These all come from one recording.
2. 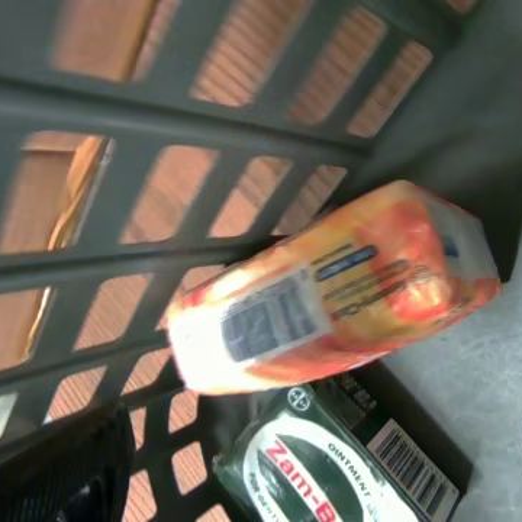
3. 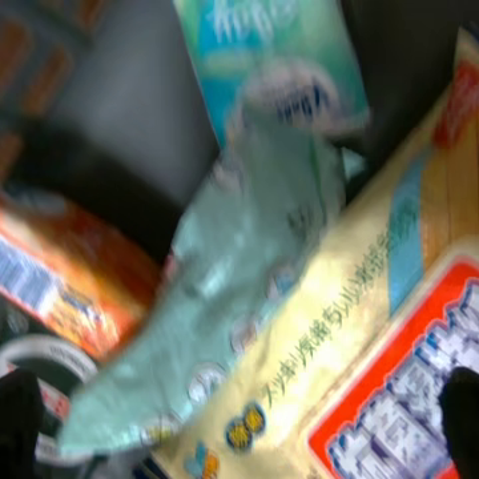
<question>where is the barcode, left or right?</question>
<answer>left</answer>
